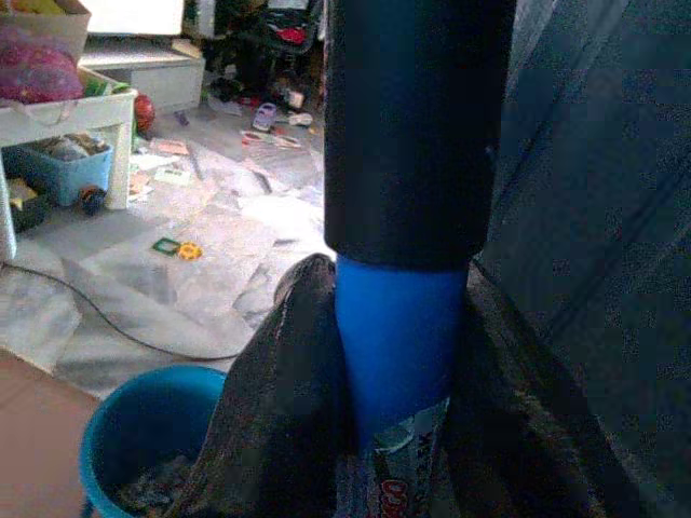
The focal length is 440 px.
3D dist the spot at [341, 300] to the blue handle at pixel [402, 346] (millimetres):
11
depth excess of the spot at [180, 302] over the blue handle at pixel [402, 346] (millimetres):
1146
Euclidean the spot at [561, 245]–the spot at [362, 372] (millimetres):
434
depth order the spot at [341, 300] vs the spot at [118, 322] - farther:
spot at [118, 322]
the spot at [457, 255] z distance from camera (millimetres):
62
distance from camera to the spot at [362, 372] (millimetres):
67
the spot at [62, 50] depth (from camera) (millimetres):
1076
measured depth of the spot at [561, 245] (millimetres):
444
